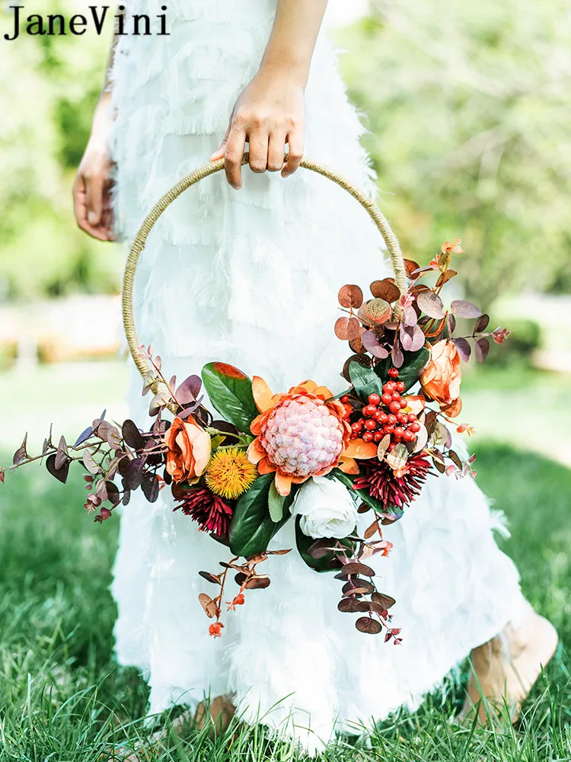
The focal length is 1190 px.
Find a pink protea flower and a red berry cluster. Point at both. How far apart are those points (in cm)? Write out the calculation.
Pink protea flower: pixel (302, 434), depth ≈ 122.1 cm
Red berry cluster: pixel (385, 415), depth ≈ 124.9 cm
Offset in the image plane ≈ 9.0 cm
Depth offset = 124.9 - 122.1 = 2.8 cm
Straight-line distance = sqrt(offset in the image plane^2 + depth offset^2) = sqrt(9.0^2 + 2.8^2) = 9.4 cm
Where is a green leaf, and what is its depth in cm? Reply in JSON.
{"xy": [256, 519], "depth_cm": 125.9}
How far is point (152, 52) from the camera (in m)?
1.354
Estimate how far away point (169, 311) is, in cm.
133.8
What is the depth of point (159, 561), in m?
1.381
